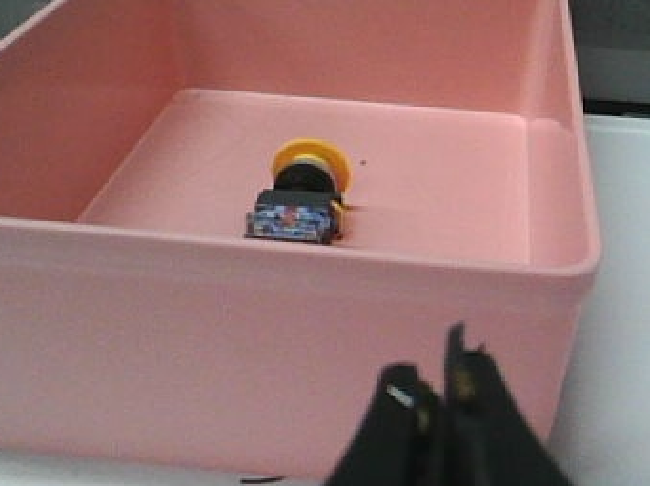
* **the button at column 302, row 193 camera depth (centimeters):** 44
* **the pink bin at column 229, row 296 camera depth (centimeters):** 29
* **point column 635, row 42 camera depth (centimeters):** 56
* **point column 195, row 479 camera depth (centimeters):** 34
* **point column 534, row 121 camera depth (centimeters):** 52
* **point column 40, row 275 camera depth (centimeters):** 30
